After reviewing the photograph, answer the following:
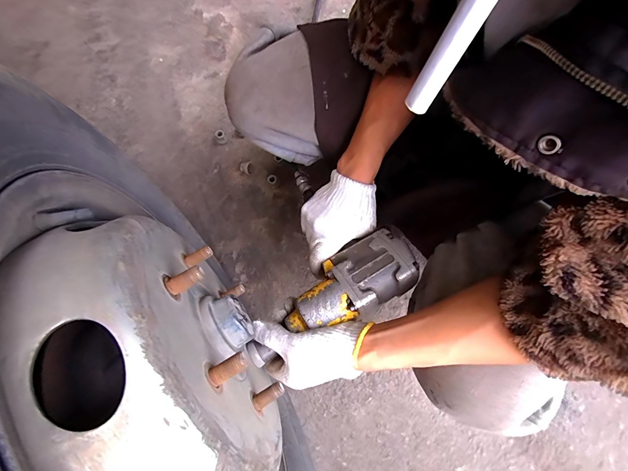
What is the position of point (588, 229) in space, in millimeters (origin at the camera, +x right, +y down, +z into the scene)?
(165, -4, 176)

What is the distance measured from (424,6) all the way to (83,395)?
1.410 feet

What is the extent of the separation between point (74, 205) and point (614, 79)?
1.239ft

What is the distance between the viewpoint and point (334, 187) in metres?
0.397

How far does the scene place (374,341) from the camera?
30.3 centimetres

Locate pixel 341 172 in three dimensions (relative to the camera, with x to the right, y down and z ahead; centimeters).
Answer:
(3.8, -8.6, 40.0)

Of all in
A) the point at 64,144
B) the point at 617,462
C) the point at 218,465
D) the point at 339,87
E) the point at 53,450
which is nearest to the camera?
the point at 53,450

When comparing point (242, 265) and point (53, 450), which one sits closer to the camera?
point (53, 450)

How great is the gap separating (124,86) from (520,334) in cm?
100.7

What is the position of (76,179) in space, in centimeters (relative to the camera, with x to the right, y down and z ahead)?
(-21.7, -5.1, 26.7)

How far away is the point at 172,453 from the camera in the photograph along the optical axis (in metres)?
0.164

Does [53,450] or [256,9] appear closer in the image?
[53,450]

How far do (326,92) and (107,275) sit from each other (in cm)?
33.3

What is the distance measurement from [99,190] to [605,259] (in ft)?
1.391

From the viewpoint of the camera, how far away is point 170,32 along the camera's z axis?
827 millimetres

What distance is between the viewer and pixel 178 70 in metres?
0.797

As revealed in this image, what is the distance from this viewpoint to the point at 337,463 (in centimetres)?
57.9

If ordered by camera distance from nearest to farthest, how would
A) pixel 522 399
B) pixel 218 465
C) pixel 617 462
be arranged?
pixel 218 465 → pixel 522 399 → pixel 617 462

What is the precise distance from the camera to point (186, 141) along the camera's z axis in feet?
2.470

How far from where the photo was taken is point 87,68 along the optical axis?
31.79 inches

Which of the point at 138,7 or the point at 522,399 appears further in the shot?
the point at 138,7

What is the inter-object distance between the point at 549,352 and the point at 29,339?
0.342 meters

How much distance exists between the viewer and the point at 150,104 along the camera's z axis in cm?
78.4
